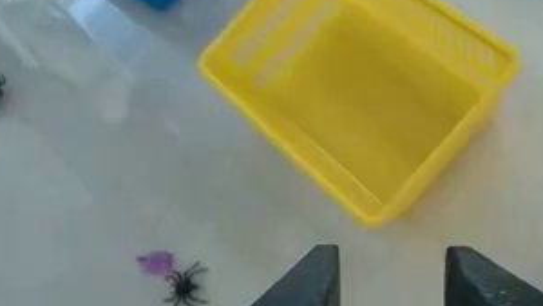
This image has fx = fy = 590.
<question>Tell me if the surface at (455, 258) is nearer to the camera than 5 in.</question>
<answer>yes</answer>
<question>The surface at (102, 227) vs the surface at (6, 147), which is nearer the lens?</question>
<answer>surface at (102, 227)</answer>
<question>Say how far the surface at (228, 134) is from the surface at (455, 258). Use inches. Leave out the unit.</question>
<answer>12.3</answer>
